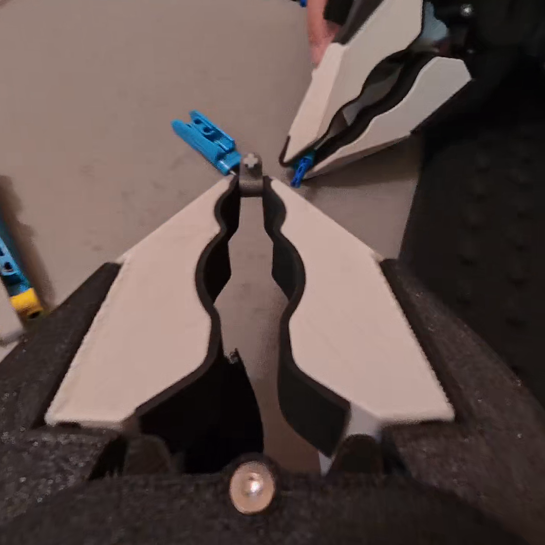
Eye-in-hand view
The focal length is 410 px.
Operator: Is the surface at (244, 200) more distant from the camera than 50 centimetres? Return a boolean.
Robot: false
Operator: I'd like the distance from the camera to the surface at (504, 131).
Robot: ~24.9 centimetres
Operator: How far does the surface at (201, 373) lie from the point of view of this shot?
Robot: ~7.2 centimetres
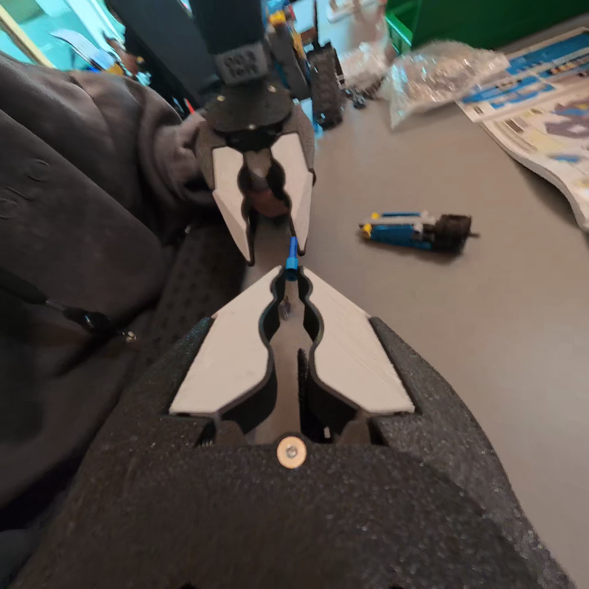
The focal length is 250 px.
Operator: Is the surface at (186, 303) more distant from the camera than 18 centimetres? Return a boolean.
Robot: true
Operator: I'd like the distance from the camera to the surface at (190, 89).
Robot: ~99.5 centimetres
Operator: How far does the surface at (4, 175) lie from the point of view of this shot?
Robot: ~23.6 centimetres
